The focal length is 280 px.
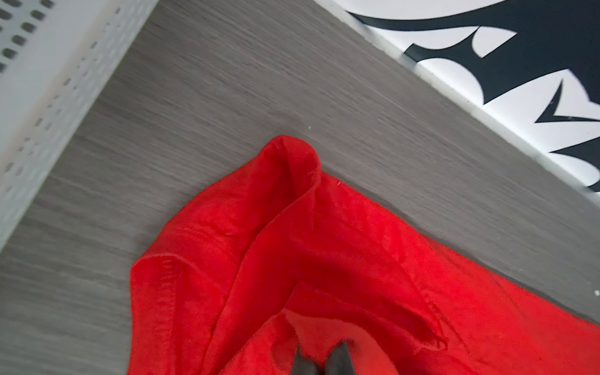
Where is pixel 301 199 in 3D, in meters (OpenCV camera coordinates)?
(0.002, 0.008, 0.203)

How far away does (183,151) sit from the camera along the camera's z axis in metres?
0.21

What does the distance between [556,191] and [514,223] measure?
9.4 centimetres

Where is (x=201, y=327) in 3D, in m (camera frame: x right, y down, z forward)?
(-0.065, 0.087, 0.189)

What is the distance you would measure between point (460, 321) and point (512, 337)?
70 millimetres

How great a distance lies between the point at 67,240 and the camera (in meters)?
0.18

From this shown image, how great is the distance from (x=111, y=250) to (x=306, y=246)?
0.424ft

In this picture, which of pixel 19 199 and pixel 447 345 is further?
pixel 447 345

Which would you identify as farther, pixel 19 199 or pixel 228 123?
pixel 228 123

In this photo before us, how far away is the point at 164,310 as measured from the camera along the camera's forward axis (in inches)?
7.04

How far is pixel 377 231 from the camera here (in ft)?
0.79

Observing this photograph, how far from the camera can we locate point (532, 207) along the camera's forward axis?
1.037ft

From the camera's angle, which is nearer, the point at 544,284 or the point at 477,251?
the point at 477,251

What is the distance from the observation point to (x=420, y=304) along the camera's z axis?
0.783 ft

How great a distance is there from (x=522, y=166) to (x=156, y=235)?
0.39 meters

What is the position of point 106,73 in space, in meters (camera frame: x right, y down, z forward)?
(-0.124, -0.069, 0.188)

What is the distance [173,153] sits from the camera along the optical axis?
206mm

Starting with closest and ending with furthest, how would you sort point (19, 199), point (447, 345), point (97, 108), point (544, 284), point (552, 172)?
point (19, 199)
point (97, 108)
point (447, 345)
point (544, 284)
point (552, 172)

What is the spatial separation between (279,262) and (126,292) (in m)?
0.10

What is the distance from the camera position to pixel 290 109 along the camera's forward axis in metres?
0.24

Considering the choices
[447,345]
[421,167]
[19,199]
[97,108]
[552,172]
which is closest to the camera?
[19,199]

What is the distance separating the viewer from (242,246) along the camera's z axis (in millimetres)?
201

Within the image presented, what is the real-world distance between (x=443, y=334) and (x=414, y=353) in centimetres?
3.3
